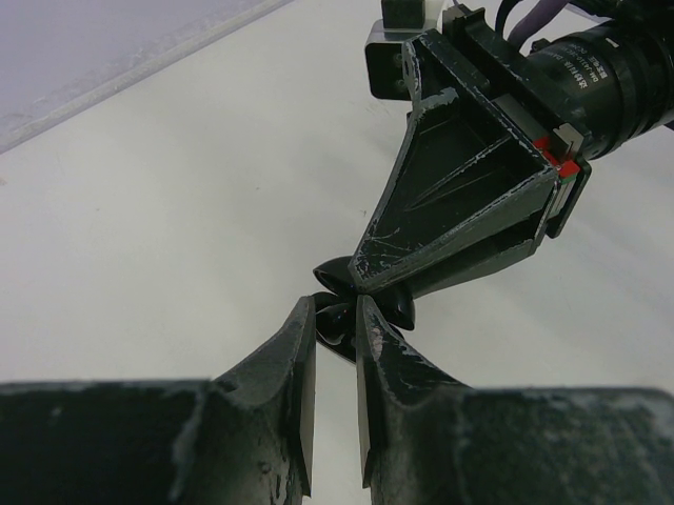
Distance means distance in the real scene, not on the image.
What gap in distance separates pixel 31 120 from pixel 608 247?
59.7cm

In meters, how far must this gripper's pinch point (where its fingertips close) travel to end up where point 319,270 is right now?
0.021

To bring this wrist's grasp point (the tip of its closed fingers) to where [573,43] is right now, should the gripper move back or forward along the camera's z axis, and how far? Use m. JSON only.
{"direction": "forward", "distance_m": 0.026}

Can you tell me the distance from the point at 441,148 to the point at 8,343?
1.235 feet

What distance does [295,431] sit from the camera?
6.4 centimetres

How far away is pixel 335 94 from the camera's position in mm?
459

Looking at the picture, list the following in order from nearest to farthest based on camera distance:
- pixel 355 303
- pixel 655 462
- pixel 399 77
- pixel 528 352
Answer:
pixel 655 462, pixel 355 303, pixel 399 77, pixel 528 352

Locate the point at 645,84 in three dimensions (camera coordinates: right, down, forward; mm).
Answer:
(125, -69, 168)

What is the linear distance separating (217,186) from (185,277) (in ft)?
0.328

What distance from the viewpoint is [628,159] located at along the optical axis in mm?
381

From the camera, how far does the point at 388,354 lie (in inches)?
3.64

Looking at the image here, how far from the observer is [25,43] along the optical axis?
41.0 centimetres

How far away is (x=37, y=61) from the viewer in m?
0.425

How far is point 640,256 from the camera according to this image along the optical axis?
33.1cm

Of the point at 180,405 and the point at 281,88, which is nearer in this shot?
the point at 180,405

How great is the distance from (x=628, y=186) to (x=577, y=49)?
9.91 inches

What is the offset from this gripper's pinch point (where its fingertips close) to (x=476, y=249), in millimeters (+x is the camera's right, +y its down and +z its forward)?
(59, -20, 24)

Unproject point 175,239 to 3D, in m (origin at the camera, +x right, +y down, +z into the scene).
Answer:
(-0.154, -0.011, 0.375)

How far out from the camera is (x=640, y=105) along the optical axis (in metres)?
0.171

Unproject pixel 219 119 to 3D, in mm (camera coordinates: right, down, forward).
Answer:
(-137, -146, 453)

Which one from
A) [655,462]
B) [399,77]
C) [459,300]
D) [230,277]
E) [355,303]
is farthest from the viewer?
[230,277]

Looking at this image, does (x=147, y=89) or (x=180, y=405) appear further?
(x=147, y=89)

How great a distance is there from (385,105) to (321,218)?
160 mm

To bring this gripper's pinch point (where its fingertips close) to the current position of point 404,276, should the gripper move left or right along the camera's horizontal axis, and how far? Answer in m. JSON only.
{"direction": "right", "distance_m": 0.025}

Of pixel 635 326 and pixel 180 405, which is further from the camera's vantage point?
pixel 635 326

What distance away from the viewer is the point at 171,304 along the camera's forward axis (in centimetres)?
34.2

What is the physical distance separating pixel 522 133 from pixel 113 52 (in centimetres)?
49.1
